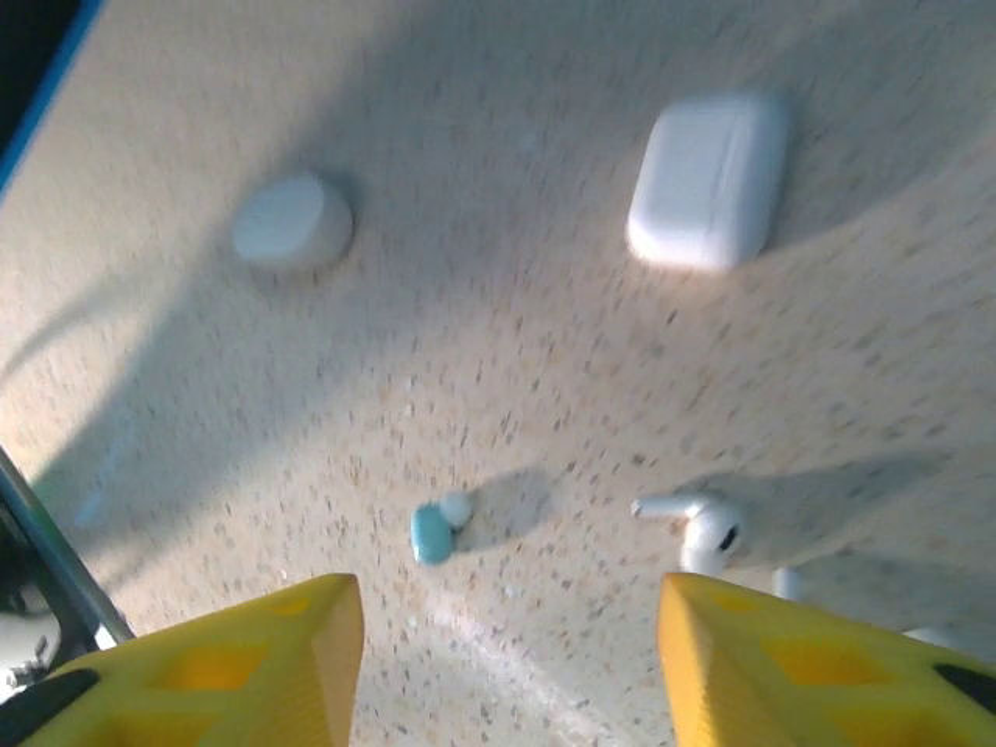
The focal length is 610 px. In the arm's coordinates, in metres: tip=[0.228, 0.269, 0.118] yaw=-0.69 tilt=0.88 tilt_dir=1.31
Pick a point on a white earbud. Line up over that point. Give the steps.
White earbud: pixel (704, 533)
Where the gripper would land: (669, 592)
Gap right in the picture ≈ 0.014 m
Gap up in the picture ≈ 0.016 m
Picture right, in the arm's axes = (cos(yaw), sin(yaw)) = (cos(-0.69), sin(-0.69)) = (0.771, -0.637)
Picture up, in the arm's axes = (-sin(yaw), cos(yaw)) = (0.637, 0.771)
Move = gap right * picture right + gap up * picture up = 0.014 * (0.771, -0.637) + 0.016 * (0.637, 0.771) = (0.021, 0.003) m
New position = tip + move = (0.228, 0.269) + (0.021, 0.003) = (0.249, 0.272) m
Length of the move = sqrt(0.021^2 + 0.003^2) = 0.021 m
Already lined up (within 0.02 m)? 0.021 >= 0.02, so no
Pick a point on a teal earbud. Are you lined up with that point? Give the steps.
Teal earbud: pixel (434, 529)
Where the gripper would land: (669, 592)
Gap right in the picture ≈ -0.075 m
Gap up in the picture ≈ 0.021 m
Picture right, in the arm's axes = (cos(yaw), sin(yaw)) = (cos(-0.69), sin(-0.69)) = (0.771, -0.637)
Picture up, in the arm's axes = (-sin(yaw), cos(yaw)) = (0.637, 0.771)
Move = gap right * picture right + gap up * picture up = -0.075 * (0.771, -0.637) + 0.021 * (0.637, 0.771) = (-0.044, 0.064) m
New position = tip + move = (0.228, 0.269) + (-0.044, 0.064) = (0.184, 0.333) m
Length of the move = sqrt((-0.044)^2 + 0.064^2) = 0.078 m
Lined up (within 0.02 m)? 0.078 >= 0.02, so no
